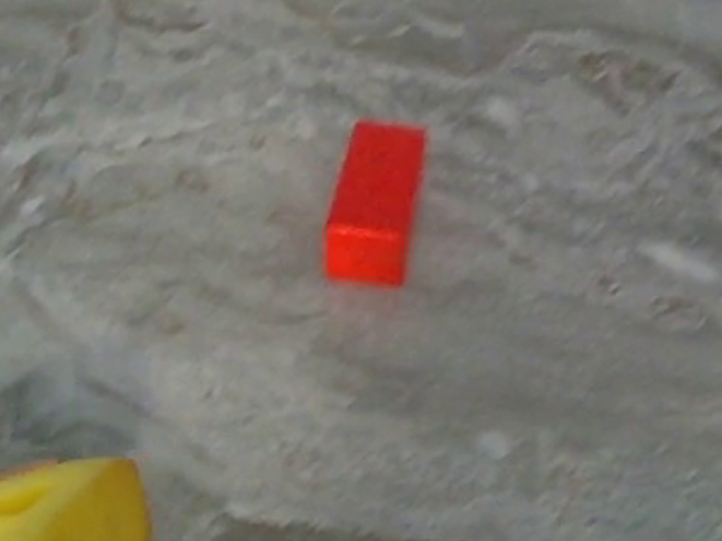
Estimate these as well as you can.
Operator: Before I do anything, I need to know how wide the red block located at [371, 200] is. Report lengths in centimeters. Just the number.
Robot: 2.8
